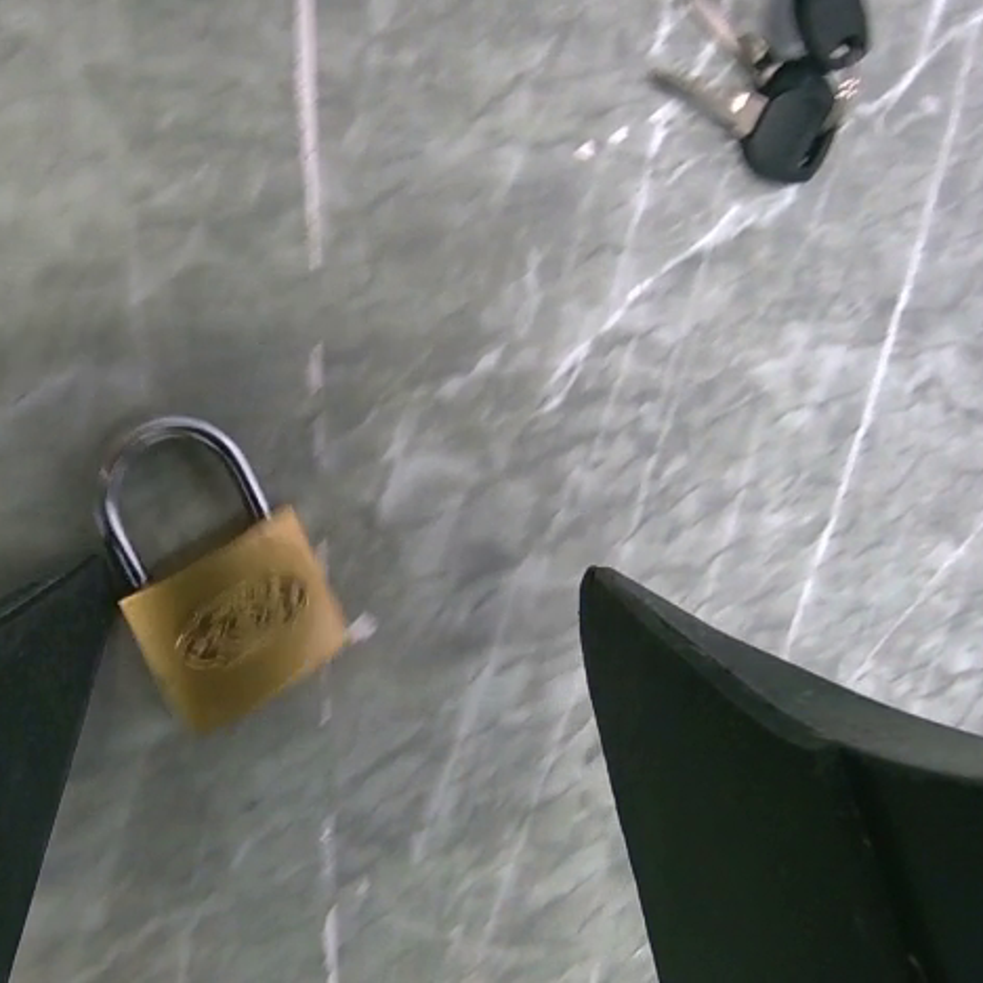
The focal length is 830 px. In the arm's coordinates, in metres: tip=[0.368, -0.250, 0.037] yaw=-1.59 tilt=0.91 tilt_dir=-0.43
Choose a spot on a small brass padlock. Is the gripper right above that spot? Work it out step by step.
Small brass padlock: at (225, 612)
Going straight down, the gripper lands at: (315, 571)
Gap right in the image: about -0.018 m
Gap up in the image: about -0.006 m
Image right, in the arm's axes = (cos(yaw), sin(yaw)) = (cos(-1.59), sin(-1.59)) = (-0.019, -1.000)
Image up, in the arm's axes = (-sin(yaw), cos(yaw)) = (1.000, -0.019)
Move = gap right * image right + gap up * image up = -0.018 * (-0.019, -1.000) + (-0.006) * (1.000, -0.019) = (-0.006, 0.018) m
Target = tip + move = (0.368, -0.250) + (-0.006, 0.018) = (0.362, -0.232) m
Distance to move = sqrt((-0.006)^2 + 0.018^2) = 0.019 m
Lined up (within 0.02 m)? 0.019 < 0.02, so yes
